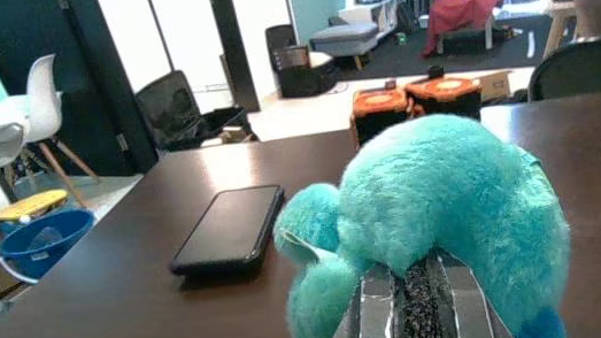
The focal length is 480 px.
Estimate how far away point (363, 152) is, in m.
0.126
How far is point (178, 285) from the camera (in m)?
0.398
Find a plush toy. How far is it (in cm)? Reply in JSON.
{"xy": [431, 207], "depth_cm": 10.9}
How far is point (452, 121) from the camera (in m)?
0.126
